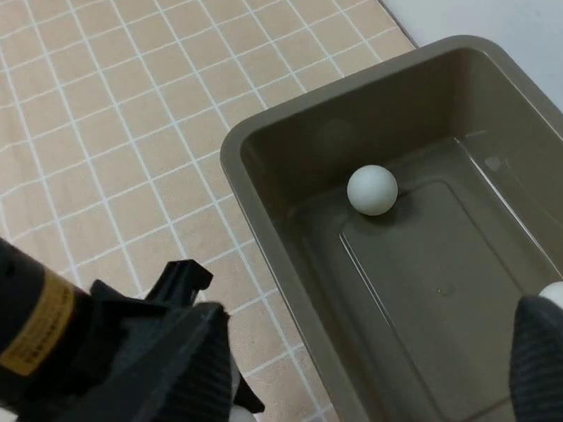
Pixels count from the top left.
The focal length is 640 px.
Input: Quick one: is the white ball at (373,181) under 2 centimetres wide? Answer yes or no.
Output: no
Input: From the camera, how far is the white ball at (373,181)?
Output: 19 inches
